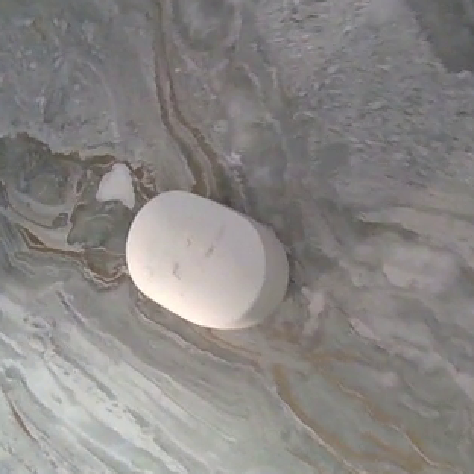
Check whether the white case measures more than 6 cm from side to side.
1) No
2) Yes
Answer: 1
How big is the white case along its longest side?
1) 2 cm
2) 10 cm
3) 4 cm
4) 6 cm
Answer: 4
